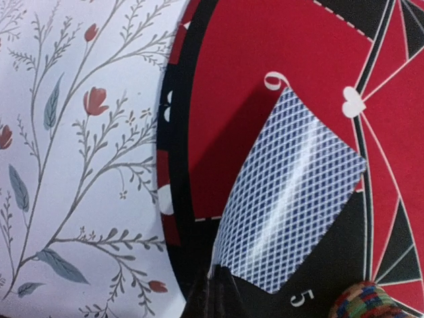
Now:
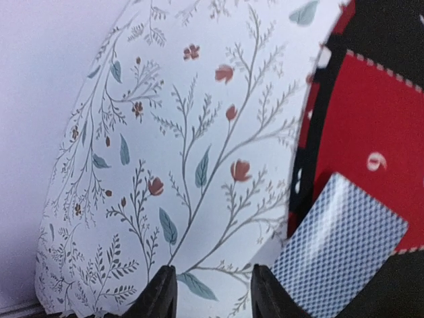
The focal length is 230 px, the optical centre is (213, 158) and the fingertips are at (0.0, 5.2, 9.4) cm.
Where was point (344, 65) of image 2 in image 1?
out of view
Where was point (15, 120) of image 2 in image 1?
out of view
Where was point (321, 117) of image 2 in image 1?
[201, 26]
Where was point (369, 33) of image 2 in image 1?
out of view
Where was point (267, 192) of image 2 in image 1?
[128, 126]
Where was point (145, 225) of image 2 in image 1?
out of view
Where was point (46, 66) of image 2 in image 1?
out of view
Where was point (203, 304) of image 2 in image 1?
[74, 289]
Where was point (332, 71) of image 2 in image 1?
out of view
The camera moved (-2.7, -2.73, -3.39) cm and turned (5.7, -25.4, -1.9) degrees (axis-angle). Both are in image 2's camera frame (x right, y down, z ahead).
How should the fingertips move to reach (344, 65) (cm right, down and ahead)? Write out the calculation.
In image 1: out of view, so can't triangulate
Depth ≈ 12.7 cm
Right of the camera ≈ 8.7 cm
Down from the camera ≈ -6.2 cm
From the fingertips = (right, down, depth) − fingertips = (8.7, -6.2, 12.7) − (0.0, 5.2, 9.4) = (8.7, -11.4, 3.3) cm
Between the fingers? no
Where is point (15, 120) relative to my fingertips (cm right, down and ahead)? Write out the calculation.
In image 1: out of view, so can't triangulate
Depth ≈ 19.5 cm
Right of the camera ≈ -22.9 cm
Down from the camera ≈ -4.4 cm
From the fingertips = (right, down, depth) − fingertips = (-22.9, -4.4, 19.5) − (0.0, 5.2, 9.4) = (-22.9, -9.6, 10.1) cm
Between the fingers? no
